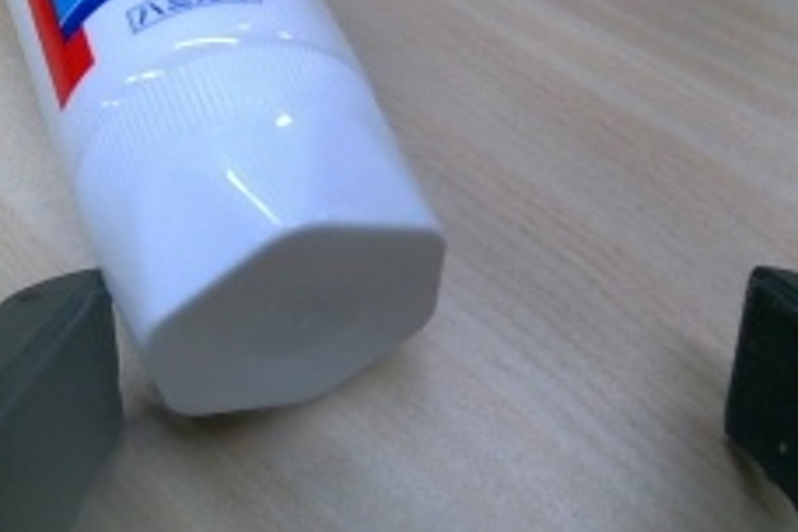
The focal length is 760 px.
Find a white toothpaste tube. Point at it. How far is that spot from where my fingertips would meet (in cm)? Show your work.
Where the fingertips would meet: pixel (415, 323), depth: about 11.2 cm
White toothpaste tube: pixel (267, 239), depth: about 7.7 cm
Ahead = object depth - fingertip depth = 7.7 - 11.2 = -3.5 cm
Right of the fingertips: about -1.8 cm
Down from the fingertips: about -1.1 cm
Straight-line distance = sqrt(ahead^2 + right^2 + down^2) = sqrt((-3.5)^2 + (-1.8)^2 + (-1.1)^2) = 4.1 cm
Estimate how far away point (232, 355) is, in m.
0.087
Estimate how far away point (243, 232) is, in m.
0.077
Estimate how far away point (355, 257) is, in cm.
8.2
